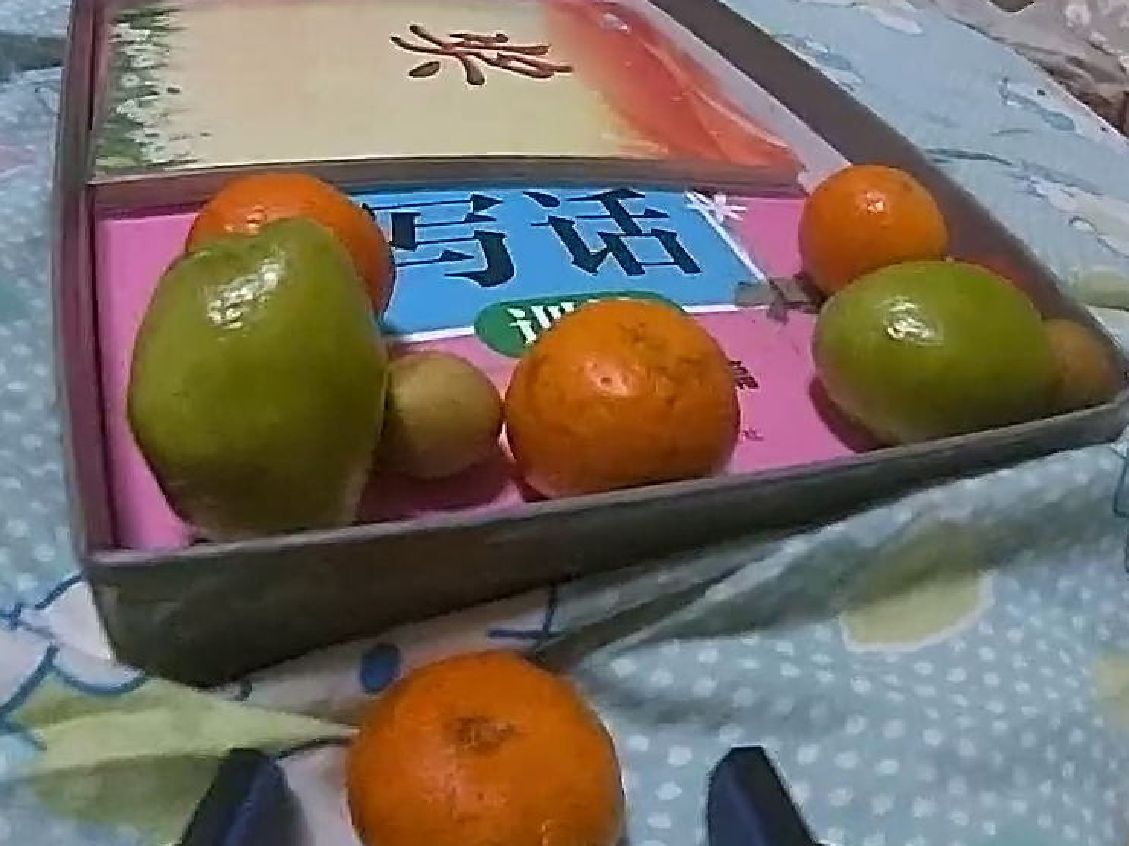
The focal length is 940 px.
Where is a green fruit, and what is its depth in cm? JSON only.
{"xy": [261, 349], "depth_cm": 12.2}
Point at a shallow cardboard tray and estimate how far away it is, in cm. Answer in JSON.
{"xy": [192, 612], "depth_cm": 11.8}
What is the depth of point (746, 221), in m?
0.25
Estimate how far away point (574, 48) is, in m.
0.30
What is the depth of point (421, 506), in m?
0.16
